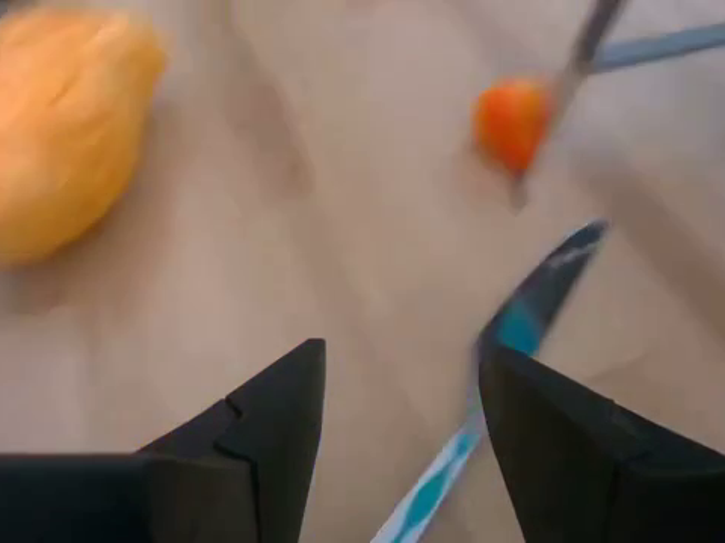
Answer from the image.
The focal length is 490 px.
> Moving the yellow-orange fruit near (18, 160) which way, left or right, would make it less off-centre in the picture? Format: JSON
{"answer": "right"}
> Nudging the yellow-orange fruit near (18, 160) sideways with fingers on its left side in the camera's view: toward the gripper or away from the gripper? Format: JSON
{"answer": "toward the gripper"}
